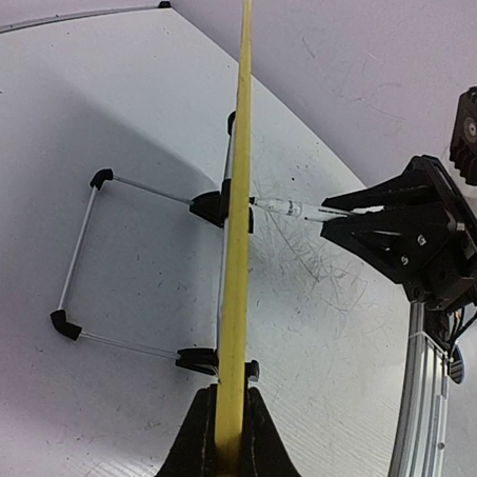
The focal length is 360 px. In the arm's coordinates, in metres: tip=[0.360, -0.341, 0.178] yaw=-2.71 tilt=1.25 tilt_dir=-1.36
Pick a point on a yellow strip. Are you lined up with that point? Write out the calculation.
Yellow strip: at (234, 313)
Going straight down, the gripper lands at: (92, 437)
Gap right in the picture ≈ -0.013 m (measured parallel to the ground, though from here the point appears right of the landing spot)
Gap up in the picture ≈ 0.016 m
Picture right, in the arm's axes = (cos(yaw), sin(yaw)) = (cos(-2.71), sin(-2.71)) = (-0.908, -0.418)
Picture up, in the arm's axes = (-sin(yaw), cos(yaw)) = (0.418, -0.908)
Move = gap right × picture right + gap up × picture up = -0.013 × (-0.908, -0.418) + 0.016 × (0.418, -0.908) = (0.018, -0.009) m
Target = tip + move = (0.360, -0.341) + (0.018, -0.009) = (0.378, -0.350) m
Length of the move = √(0.018² + (-0.009)²) = 0.02012 m
Lined up (within 0.02 m)? 0.02012 ≥ 0.02, so no
